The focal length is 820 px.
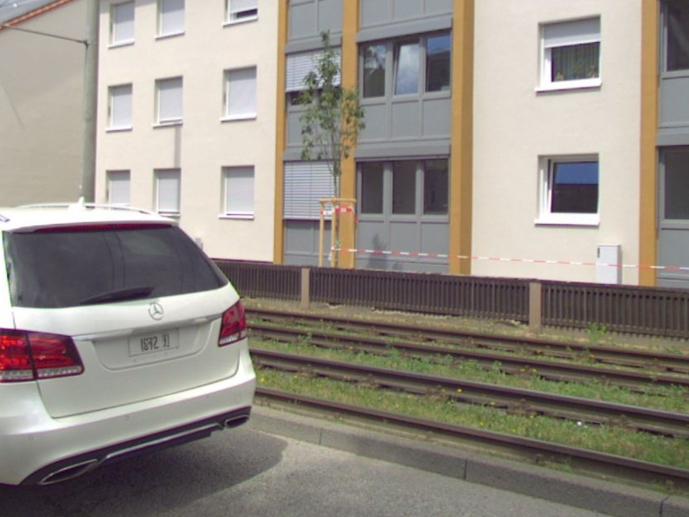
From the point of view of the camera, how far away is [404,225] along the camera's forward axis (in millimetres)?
18528

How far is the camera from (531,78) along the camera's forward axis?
55.9 feet

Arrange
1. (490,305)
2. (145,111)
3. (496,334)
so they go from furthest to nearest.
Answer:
(145,111) > (490,305) > (496,334)

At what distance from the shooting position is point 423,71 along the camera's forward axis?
18.1 metres

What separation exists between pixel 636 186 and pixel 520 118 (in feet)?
8.88

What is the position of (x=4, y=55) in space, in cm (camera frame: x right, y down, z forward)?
(-1324, -765, 3057)

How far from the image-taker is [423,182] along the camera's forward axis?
718 inches

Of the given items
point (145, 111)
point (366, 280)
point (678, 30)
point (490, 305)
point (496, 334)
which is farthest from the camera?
point (145, 111)

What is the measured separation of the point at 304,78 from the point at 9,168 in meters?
18.8

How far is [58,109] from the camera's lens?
3265cm

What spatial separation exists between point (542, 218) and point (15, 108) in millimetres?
22474

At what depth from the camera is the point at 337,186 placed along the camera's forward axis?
1668 cm

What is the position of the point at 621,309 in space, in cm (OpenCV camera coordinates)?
(341, 59, 1058)

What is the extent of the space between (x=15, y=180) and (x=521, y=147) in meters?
21.8

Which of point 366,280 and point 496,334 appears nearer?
point 496,334

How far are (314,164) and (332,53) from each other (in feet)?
12.5

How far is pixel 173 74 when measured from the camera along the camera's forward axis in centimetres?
2367

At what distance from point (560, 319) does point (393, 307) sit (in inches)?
103

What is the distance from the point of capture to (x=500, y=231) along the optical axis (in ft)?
57.7

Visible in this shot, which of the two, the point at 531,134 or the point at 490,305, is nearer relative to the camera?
the point at 490,305

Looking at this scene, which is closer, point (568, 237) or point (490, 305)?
point (490, 305)

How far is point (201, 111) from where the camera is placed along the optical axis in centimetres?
2298

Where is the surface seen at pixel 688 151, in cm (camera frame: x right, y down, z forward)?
(607, -187, 1498)
